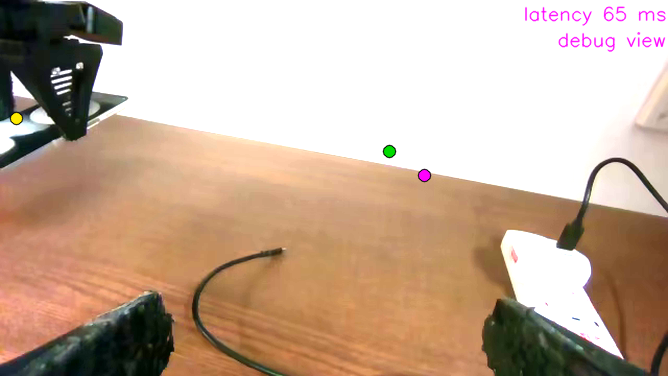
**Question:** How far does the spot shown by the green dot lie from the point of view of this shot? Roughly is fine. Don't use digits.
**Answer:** Sixty-two centimetres

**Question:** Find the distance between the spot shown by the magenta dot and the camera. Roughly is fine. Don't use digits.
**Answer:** Sixty-one centimetres

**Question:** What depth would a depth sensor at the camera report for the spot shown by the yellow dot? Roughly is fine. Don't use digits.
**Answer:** Thirty centimetres

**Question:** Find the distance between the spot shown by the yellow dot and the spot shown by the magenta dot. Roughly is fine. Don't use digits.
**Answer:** Fifty-five centimetres

